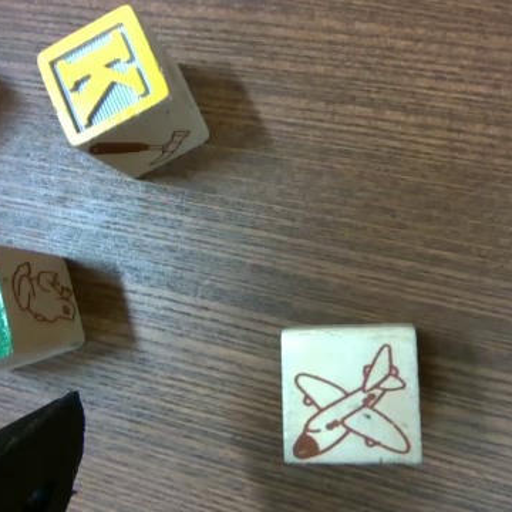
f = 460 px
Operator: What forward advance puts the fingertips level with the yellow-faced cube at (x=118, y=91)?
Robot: 5.1cm.
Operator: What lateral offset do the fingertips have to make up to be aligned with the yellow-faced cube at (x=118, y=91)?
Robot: 4.8cm left.
